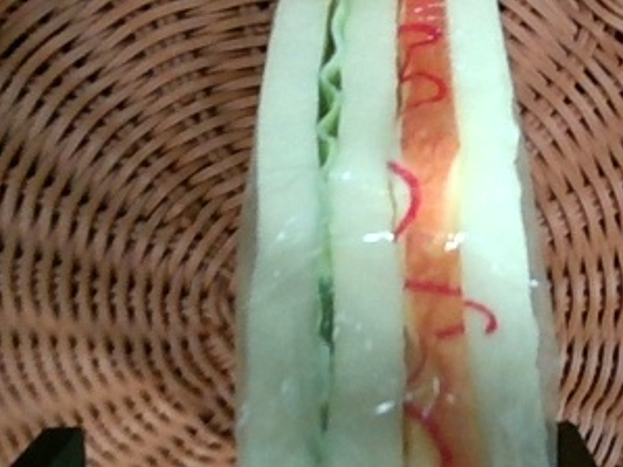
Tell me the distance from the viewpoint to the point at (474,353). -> Roughly 13.4 cm
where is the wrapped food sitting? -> the wrapped sandwich is in a brown woven basket.
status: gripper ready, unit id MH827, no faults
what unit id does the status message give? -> MH827
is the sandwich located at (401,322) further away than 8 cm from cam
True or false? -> True
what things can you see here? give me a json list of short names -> ["wrapped sandwich", "woven basket", "gripper fingertips"]
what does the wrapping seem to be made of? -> it looks like clear plastic film.
